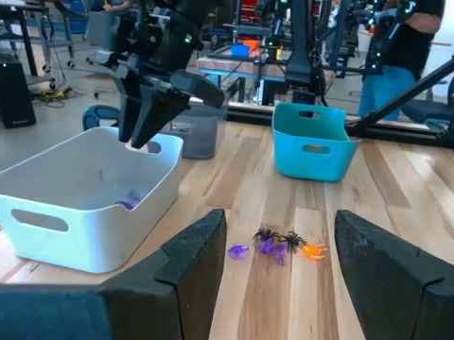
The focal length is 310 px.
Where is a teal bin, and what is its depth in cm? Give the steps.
Position in the image: (320, 144)
Edge pixels: (274, 138), (357, 147)
Size in pixels = √((357 - 274)² + (147 - 138)²) = 83 px
Physical size ≈ 12.9 cm
Distance from the camera = focal length × physical size / size in pixels = 310 × 12.9 / 83 = 48.2 cm
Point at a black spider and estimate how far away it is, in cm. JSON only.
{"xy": [292, 239], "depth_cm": 37.2}
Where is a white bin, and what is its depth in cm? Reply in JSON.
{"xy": [40, 183], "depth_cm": 34.6}
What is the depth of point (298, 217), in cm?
41.9
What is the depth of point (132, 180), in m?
0.46
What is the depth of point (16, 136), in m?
2.69
